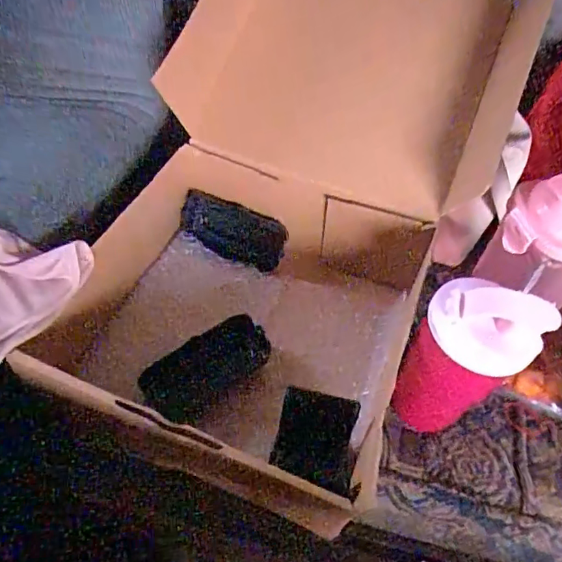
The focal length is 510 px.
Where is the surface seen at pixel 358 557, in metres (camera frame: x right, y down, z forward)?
(0.064, 0.226, 0.419)

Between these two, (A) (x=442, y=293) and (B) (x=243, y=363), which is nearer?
(A) (x=442, y=293)

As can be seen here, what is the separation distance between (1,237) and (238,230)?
0.727 ft

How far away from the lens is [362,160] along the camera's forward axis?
20.51 inches

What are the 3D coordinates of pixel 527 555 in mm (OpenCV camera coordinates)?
(196, 217, 405)

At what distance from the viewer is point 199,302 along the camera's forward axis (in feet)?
1.730

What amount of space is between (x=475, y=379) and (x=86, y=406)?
11.76 inches

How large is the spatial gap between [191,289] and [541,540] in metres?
0.376

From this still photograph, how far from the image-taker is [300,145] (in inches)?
18.05

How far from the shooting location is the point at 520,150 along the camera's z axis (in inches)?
21.23

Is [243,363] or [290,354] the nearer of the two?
[243,363]

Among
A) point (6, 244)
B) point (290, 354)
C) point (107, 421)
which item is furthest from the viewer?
point (290, 354)

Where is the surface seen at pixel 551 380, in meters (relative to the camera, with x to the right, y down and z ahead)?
(0.241, 0.089, 0.455)

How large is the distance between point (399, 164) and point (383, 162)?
2.0cm

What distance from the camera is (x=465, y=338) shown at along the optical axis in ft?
1.151

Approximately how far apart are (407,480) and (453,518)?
4.6 centimetres

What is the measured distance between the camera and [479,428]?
445 millimetres

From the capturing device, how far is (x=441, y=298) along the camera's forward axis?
1.189 feet

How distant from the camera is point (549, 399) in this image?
1.491 ft

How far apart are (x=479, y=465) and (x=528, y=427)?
0.061 meters

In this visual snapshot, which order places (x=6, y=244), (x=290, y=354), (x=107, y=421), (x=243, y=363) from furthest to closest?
(x=290, y=354) → (x=243, y=363) → (x=6, y=244) → (x=107, y=421)

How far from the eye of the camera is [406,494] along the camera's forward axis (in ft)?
1.357

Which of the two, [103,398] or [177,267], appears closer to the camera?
[103,398]
